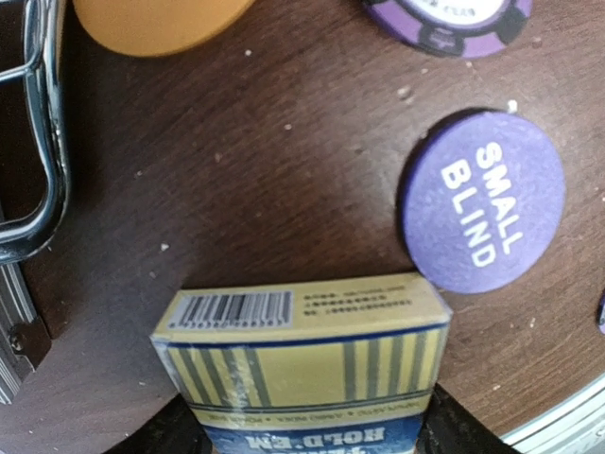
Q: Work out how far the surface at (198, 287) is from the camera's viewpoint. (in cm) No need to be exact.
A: about 8 cm
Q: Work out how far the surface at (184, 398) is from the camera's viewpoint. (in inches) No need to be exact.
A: about 3 in
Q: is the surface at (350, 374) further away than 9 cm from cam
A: no
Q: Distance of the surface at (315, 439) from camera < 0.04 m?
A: no
